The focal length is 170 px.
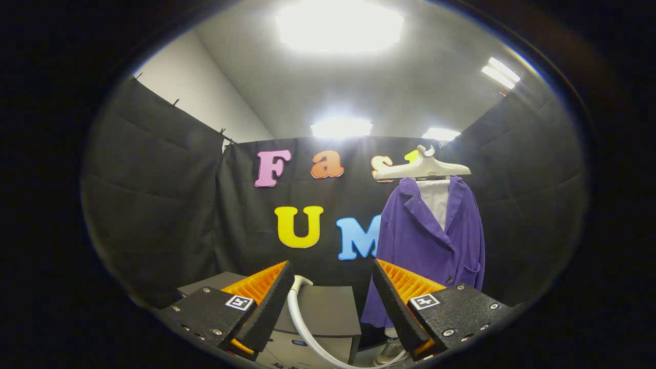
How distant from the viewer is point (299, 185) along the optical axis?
1089 mm

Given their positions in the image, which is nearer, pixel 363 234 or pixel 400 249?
pixel 400 249

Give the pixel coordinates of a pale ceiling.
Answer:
(359, 87)

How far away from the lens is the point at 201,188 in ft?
2.696

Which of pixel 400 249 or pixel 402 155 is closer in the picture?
pixel 400 249

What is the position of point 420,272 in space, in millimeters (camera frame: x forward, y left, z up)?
(384, -254, -270)

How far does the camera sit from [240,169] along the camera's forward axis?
3.404 ft

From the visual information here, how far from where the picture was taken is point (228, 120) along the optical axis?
135.0cm

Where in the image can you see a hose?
[295,315]

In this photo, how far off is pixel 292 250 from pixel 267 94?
2128 mm

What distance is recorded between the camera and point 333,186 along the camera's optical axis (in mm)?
1094

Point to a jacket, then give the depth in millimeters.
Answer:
(435, 241), 404 millimeters

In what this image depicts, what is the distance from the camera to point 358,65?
140.8 centimetres

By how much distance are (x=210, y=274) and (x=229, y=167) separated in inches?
33.55

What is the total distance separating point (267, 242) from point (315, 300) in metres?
0.646

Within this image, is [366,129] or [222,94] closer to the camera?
[222,94]

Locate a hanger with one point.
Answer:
(423,168)

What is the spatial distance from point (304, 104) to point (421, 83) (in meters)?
1.762

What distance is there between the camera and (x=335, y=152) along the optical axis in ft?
3.830

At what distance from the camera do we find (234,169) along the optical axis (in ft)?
3.385

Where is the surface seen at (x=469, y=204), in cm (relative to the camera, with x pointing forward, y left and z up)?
(41.6, -45.0, -4.9)

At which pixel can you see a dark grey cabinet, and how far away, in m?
(328, 310), 0.343 m
